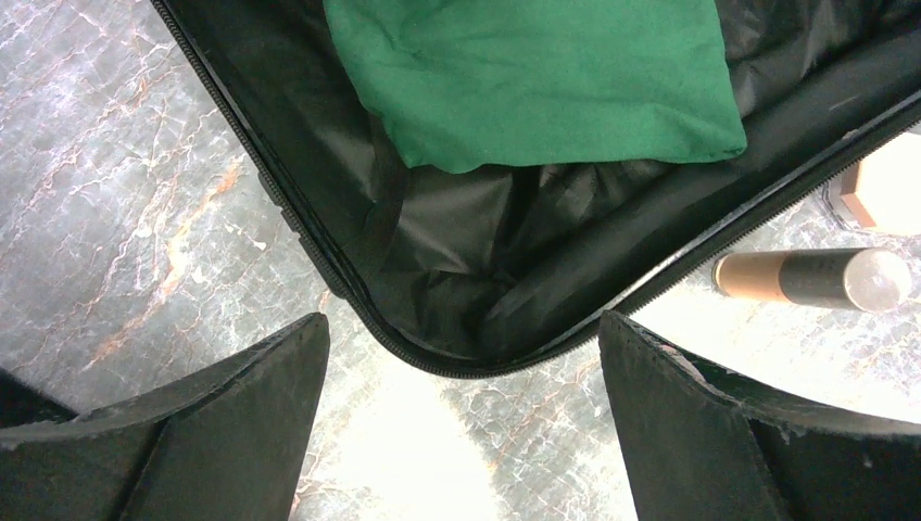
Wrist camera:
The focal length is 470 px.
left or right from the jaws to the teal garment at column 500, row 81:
right
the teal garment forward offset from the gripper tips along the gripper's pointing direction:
155mm
